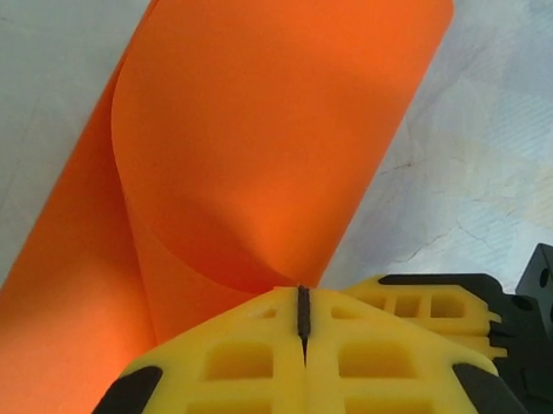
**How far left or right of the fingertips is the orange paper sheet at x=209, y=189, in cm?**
2.2 left

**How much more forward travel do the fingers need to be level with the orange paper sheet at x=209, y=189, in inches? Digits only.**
1.0

